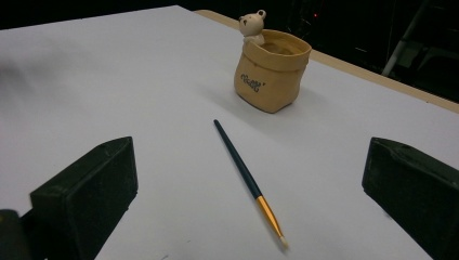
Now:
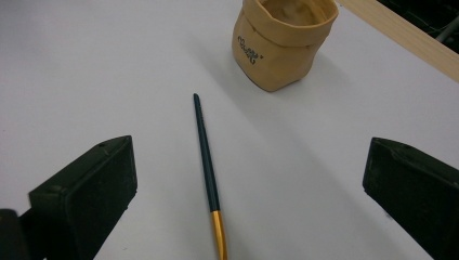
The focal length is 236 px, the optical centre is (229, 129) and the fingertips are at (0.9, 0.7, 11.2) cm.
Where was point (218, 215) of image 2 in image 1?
[263, 199]
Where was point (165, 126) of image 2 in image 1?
[195, 144]
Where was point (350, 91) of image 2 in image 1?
[332, 107]
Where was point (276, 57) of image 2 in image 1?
[276, 81]
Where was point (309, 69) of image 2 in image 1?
[297, 93]
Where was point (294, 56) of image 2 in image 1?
[288, 80]
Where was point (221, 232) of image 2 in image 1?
[270, 211]
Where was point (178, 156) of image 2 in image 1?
[213, 165]
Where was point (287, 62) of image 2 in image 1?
[284, 84]
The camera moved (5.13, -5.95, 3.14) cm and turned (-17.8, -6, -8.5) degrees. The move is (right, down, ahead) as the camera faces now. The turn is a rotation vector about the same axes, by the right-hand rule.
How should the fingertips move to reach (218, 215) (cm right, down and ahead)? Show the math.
Same point in image 1: (263, 199)
Lens distortion: small
Corrected for the turn = (263, 199) rotated by (17.8, 6, 8.5) degrees = (282, 130)
Disparity in y = 130 − 215 = -85 px
Pixels from centre = 130 − 129 = 1 px
Depth = (focal length × move down − pixels from centre × move ahead) / disparity = (236 × (-5.95) − 1 × 3.14) / (-85) = (-1404.2 − 3.14) / (-85) = -1407.34 / (-85) = 16.6 cm
Right of the camera = (x − centre x) × depth / focal length = (218 − 229) × 16.6 / 236 = -0.8 cm
Down from the camera = (y − centre y) × depth / focal length = (215 − 129) × 16.6 / 236 = 6.0 cm
From the fingertips = (right, down, depth) − fingertips = (-0.8, 6.0, 16.6) − (0.9, 0.7, 11.2) = (-1.7, 5.3, 5.4) cm
Between the fingers? no
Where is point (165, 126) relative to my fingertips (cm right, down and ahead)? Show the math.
Same point in image 1: (195, 144)
Lens distortion: small
Corrected for the turn = (195, 144) rotated by (17.8, 6, 8.5) degrees = (223, 66)
Disparity in y = 66 − 126 = -60 px
Pixels from centre = 66 − 129 = -63 px
Depth = (focal length × move down − pixels from centre × move ahead) / disparity = (236 × (-5.95) − (-63) × 3.14) / (-60) = (-1404.2 − (-197.82)) / (-60) = -1206.38 / (-60) = 20.1 cm
Right of the camera = (x − centre x) × depth / focal length = (165 − 229) × 20.1 / 236 = -5.5 cm
Down from the camera = (y − centre y) × depth / focal length = (126 − 129) × 20.1 / 236 = -0.3 cm
From the fingertips = (right, down, depth) − fingertips = (-5.5, -0.3, 20.1) − (0.9, 0.7, 11.2) = (-6.4, -1.0, 8.9) cm
Between the fingers? no
